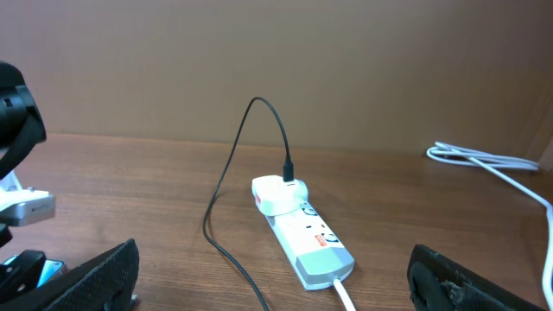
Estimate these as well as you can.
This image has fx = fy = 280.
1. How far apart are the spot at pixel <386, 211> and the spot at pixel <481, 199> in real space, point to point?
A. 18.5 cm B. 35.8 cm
A
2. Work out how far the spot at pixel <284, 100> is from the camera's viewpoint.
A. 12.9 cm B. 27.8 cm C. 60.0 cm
C
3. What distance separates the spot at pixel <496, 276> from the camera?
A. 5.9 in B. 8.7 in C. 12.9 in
C
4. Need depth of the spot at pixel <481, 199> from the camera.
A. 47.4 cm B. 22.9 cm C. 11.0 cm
A
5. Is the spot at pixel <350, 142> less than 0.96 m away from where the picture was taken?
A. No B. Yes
B
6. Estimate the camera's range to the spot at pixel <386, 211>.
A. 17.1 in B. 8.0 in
A
